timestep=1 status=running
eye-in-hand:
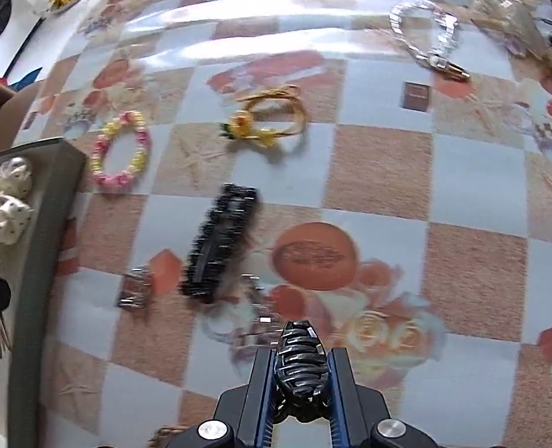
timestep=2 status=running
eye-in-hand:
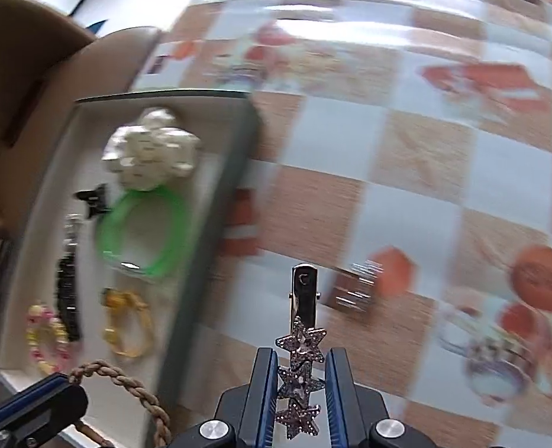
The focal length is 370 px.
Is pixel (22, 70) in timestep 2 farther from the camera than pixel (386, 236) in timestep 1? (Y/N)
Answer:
Y
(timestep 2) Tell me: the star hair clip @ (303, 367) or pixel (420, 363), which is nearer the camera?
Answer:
the star hair clip @ (303, 367)
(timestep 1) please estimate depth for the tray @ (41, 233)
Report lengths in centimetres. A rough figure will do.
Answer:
26 centimeters
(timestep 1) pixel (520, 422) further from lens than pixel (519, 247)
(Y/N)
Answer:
N
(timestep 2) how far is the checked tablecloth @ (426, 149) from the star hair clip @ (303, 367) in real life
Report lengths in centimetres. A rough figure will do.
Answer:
18 centimeters
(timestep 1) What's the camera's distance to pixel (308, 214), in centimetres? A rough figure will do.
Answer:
23 centimeters
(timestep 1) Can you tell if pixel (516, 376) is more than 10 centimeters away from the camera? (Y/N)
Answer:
Y
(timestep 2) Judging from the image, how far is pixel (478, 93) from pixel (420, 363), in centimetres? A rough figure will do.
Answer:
20 centimeters
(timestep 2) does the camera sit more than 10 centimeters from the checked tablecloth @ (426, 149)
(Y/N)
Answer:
Y
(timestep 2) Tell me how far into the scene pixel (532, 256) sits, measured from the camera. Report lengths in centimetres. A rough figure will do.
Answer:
19 centimeters
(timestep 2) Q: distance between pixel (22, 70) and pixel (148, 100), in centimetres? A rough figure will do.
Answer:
68 centimeters
